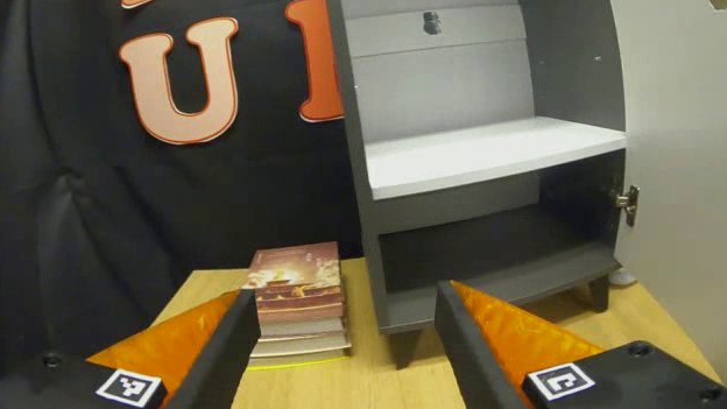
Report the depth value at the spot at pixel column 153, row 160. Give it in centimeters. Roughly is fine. about 86 centimeters
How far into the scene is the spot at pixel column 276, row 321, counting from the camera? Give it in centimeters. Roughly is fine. about 53 centimeters
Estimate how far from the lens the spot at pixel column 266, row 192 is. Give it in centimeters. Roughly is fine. about 91 centimeters
